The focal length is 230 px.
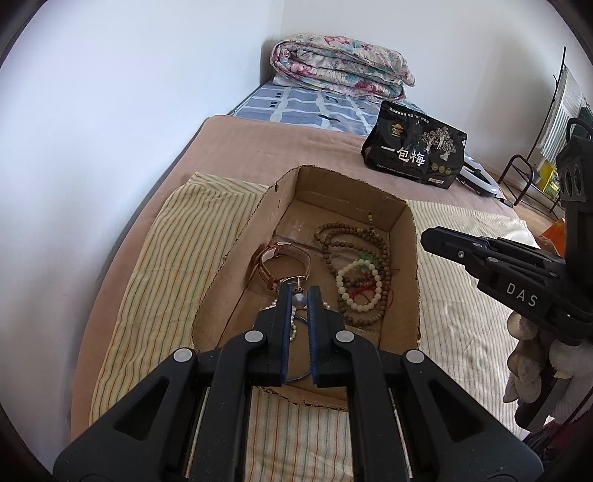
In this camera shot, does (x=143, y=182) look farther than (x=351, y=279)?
Yes

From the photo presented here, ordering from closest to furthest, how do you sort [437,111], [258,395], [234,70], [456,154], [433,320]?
[258,395]
[433,320]
[456,154]
[234,70]
[437,111]

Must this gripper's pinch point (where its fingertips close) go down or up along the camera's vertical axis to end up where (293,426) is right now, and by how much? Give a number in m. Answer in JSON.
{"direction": "down", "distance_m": 0.137}

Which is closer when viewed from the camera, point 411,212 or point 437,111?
point 411,212

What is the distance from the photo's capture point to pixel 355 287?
0.823ft

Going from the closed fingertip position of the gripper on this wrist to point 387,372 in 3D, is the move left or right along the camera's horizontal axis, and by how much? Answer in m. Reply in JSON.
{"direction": "right", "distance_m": 0.031}

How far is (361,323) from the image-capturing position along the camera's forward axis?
0.224 m

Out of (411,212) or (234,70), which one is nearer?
(411,212)

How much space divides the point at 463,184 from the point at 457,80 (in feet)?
4.693

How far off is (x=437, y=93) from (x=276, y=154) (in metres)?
1.648

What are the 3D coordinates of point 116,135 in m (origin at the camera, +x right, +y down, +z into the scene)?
(-0.245, -0.133, 0.215)

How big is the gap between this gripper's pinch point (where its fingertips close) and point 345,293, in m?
0.122

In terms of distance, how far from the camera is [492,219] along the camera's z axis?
1.363 ft

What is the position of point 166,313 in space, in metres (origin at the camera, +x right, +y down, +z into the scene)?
(-0.138, 0.083, 0.202)

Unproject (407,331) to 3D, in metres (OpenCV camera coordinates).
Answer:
(0.100, 0.089, 0.179)

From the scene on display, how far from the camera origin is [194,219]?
0.287 meters

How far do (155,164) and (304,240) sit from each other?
0.295 metres

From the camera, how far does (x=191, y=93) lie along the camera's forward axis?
15.24 inches

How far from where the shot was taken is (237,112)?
0.632m

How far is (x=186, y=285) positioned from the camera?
0.744ft

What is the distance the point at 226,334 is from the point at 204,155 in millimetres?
344

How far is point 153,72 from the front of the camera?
0.781 feet

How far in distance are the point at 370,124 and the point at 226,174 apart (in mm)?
578

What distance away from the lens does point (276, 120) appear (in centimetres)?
60.4

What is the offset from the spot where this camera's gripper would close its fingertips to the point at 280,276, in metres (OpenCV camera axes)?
(-0.018, 0.012, 0.117)

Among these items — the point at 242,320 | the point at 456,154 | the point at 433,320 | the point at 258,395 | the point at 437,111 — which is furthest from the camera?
the point at 437,111

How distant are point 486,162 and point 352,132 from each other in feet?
6.529
